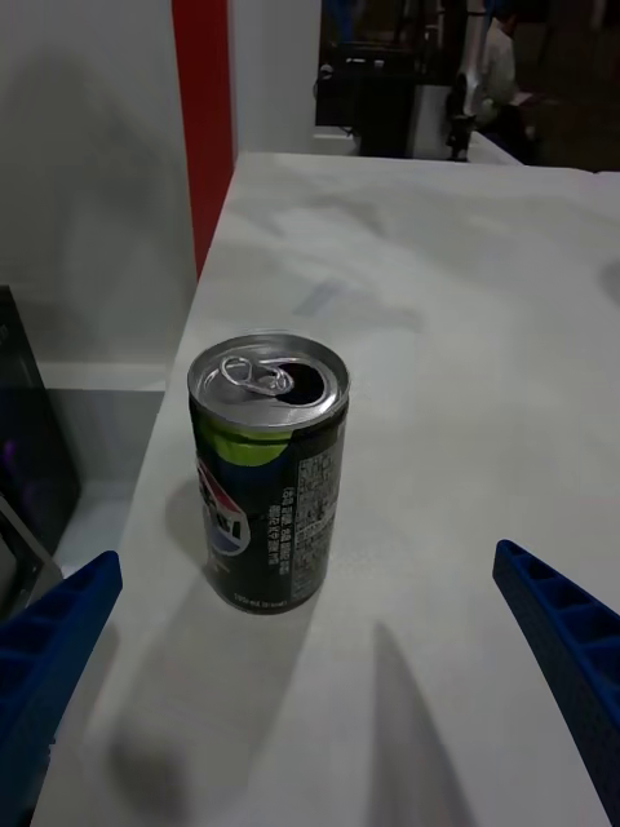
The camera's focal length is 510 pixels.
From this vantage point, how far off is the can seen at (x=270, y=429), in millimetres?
144mm, roughly.
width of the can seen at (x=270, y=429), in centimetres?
4.7cm or so.
